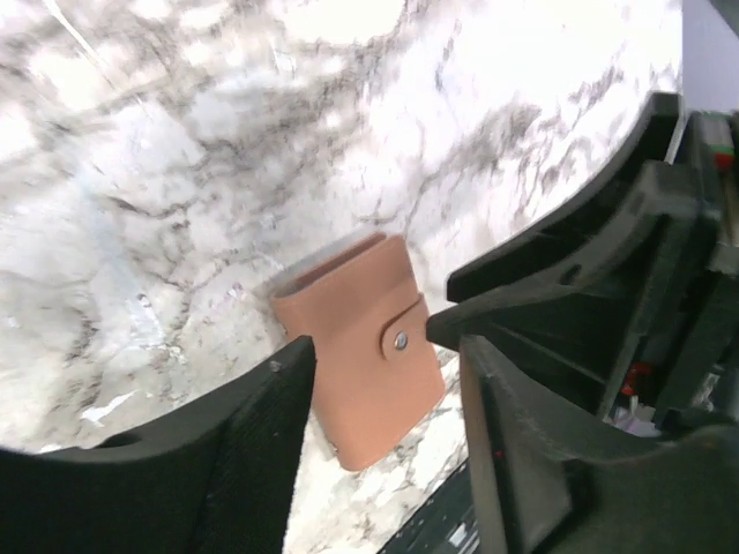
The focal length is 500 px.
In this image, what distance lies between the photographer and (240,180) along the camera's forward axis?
21.6 cm

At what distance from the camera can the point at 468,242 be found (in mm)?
320

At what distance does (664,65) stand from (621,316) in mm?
455

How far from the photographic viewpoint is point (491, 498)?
93 millimetres

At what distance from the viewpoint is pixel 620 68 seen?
1.401 feet

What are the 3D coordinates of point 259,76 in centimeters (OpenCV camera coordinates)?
(-4.6, -8.4, 21.5)

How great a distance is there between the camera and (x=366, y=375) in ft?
0.829

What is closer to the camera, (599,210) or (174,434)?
(174,434)

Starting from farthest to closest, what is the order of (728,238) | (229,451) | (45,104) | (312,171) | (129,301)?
(312,171) → (129,301) → (45,104) → (728,238) → (229,451)

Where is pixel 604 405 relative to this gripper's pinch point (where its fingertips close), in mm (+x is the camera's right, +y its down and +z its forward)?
(81, 27, 26)

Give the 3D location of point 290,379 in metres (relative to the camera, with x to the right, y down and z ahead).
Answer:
(-0.018, 0.023, 0.115)

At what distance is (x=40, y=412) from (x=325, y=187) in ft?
0.470

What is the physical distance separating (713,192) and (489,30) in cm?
22.0

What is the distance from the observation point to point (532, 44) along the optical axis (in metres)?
0.337

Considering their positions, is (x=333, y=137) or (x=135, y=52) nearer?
(x=135, y=52)

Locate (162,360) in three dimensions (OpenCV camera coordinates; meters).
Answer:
(-0.082, 0.033, 0.205)

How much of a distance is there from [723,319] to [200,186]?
19.0 centimetres

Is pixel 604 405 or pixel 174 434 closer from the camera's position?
pixel 174 434

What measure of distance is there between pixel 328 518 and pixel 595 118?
36.6 centimetres

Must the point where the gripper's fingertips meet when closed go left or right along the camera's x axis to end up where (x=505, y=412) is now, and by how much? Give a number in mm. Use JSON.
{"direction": "right", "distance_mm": 18}

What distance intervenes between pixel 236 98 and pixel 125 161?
0.051 m

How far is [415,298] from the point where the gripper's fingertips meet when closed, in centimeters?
12.2

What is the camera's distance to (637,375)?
16.9 centimetres

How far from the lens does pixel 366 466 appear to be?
0.258 m

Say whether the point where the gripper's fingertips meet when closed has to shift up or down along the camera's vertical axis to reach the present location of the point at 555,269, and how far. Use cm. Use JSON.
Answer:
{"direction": "up", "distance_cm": 2.3}

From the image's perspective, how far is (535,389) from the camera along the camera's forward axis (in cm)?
9.7

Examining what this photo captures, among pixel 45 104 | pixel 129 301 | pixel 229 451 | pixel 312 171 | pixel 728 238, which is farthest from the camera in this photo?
pixel 312 171
